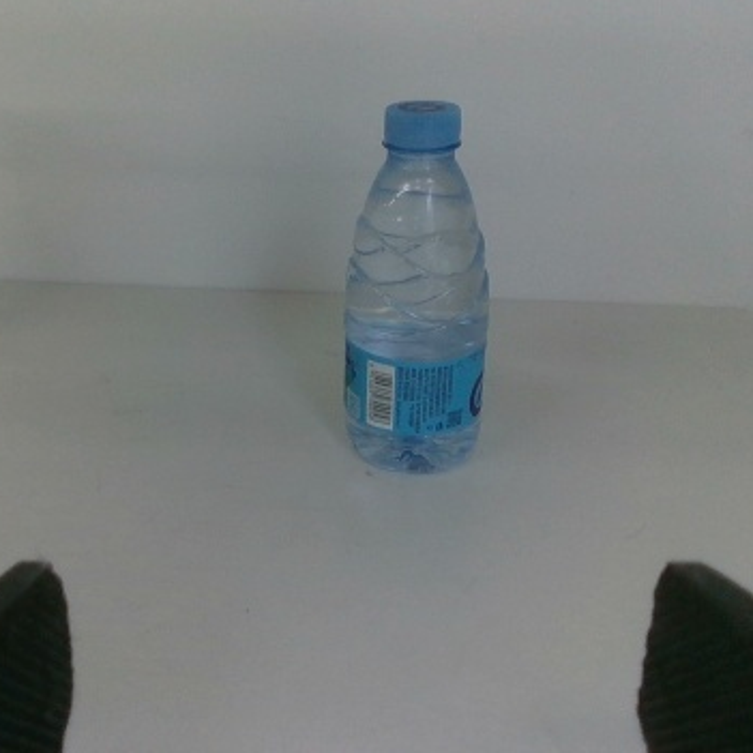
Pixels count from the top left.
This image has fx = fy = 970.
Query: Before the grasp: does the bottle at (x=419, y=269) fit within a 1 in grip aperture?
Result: No.
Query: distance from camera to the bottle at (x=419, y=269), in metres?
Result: 0.407 m.
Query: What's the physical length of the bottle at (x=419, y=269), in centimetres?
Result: 16.3 cm.
